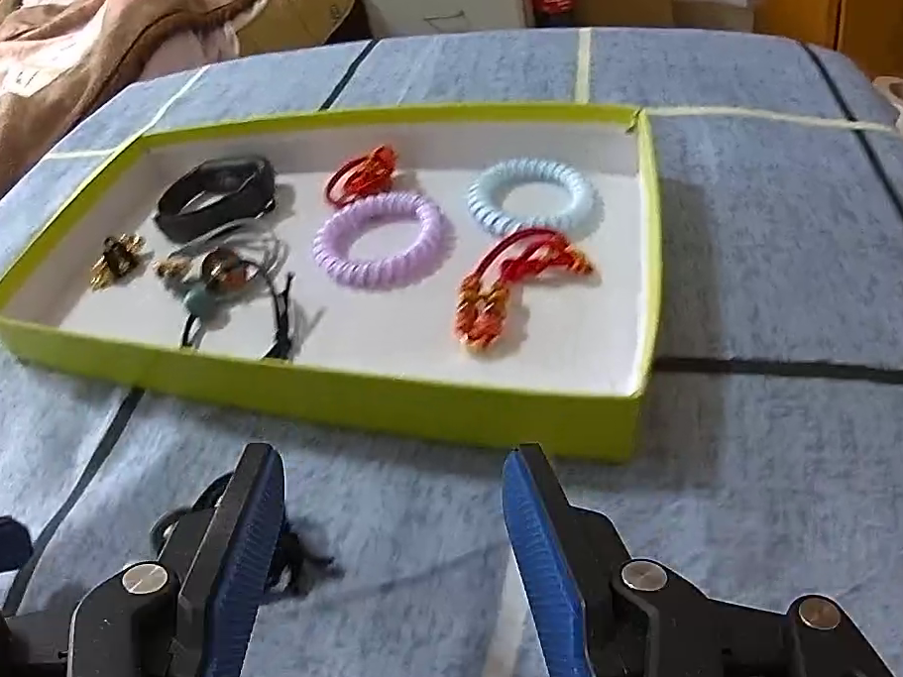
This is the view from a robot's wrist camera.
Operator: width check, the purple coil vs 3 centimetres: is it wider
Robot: Yes.
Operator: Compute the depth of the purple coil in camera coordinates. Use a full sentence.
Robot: The camera's distance to the purple coil comes out to 23.1 centimetres.
